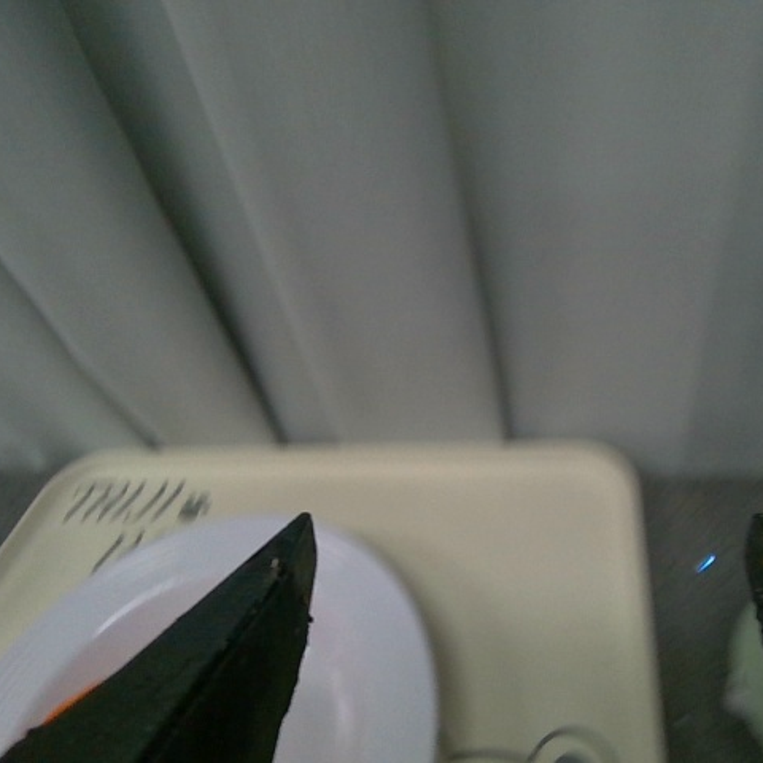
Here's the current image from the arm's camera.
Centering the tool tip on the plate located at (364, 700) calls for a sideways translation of 55 mm to the left.
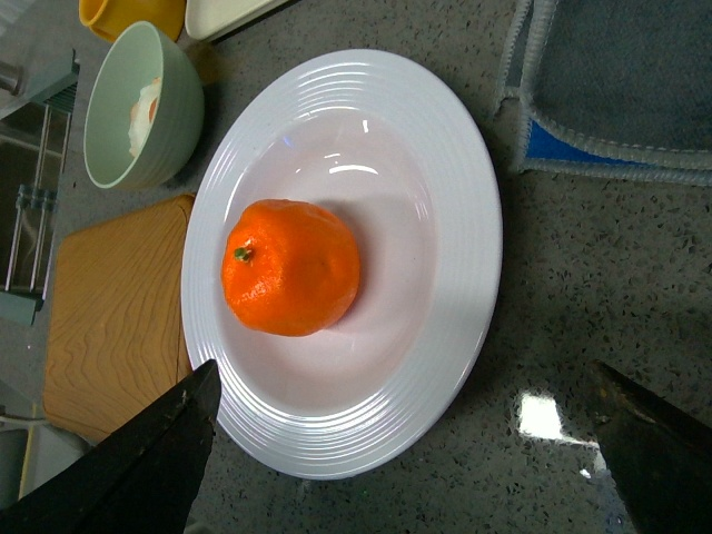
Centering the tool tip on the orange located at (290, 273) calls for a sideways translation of 38 mm to the left.
